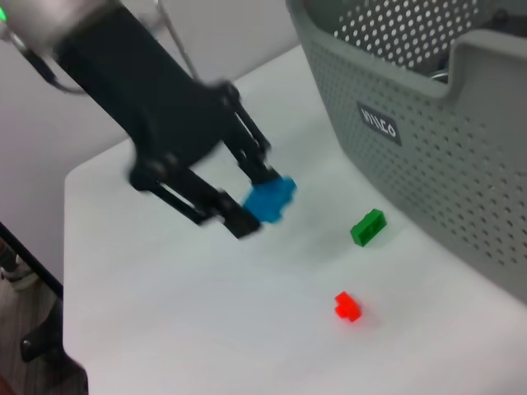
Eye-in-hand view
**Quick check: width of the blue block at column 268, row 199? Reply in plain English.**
In reality, the blue block at column 268, row 199 is 0.027 metres wide.

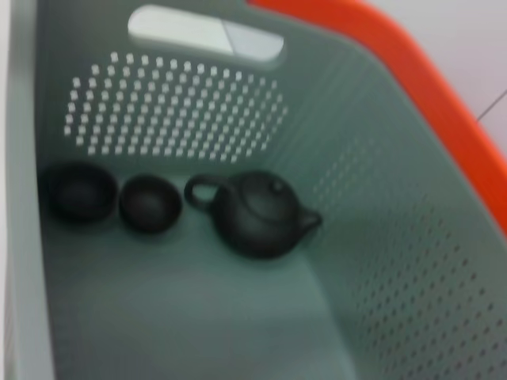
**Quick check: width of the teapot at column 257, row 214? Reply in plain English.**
In reality, the teapot at column 257, row 214 is 0.085 metres wide.

